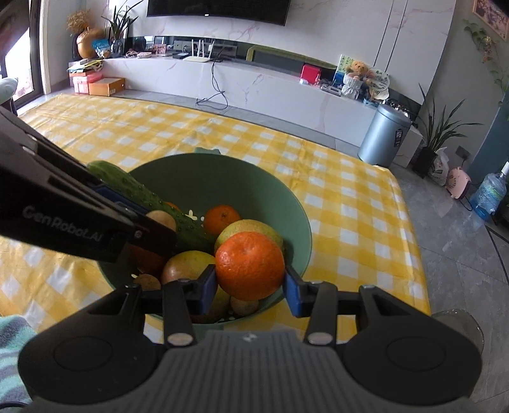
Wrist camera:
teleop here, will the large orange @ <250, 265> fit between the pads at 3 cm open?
No.
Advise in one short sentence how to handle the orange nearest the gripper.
Grip it gently around its sides so the soft fruit isn't crushed, then lift it straight up.
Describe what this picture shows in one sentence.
A black gripper is positioned at a green bowl of fruit and vegetables on a table with a yellow and white checkered cloth, with a TV, a white cabinet and potted plants in the background.
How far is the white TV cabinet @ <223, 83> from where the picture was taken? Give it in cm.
From where the picture was taken, the white TV cabinet @ <223, 83> is about 157 cm away.
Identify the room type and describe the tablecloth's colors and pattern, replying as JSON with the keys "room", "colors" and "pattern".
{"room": "living room", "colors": ["yellow", "white"], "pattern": "checkered"}
